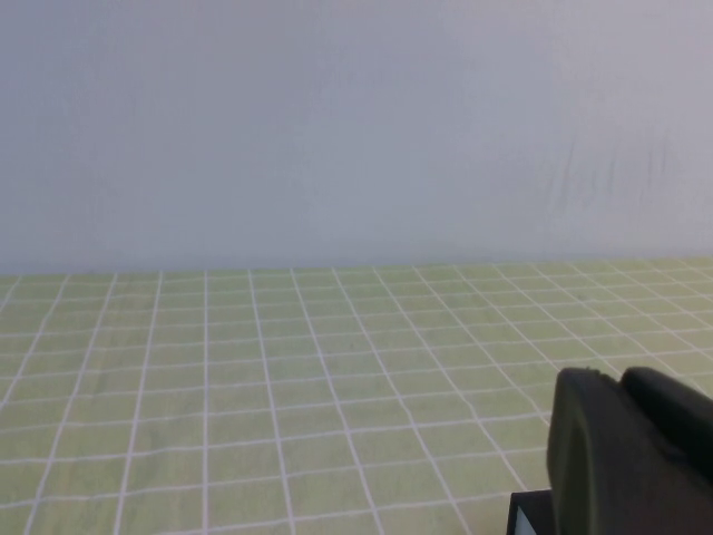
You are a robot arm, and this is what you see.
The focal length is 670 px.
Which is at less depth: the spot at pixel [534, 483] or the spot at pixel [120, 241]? spot at pixel [534, 483]
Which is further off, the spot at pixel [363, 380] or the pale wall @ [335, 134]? pale wall @ [335, 134]
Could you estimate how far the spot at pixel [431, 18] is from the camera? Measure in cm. 67.5
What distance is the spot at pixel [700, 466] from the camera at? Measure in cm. 8.1
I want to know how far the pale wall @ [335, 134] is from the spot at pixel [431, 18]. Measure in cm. 14.8
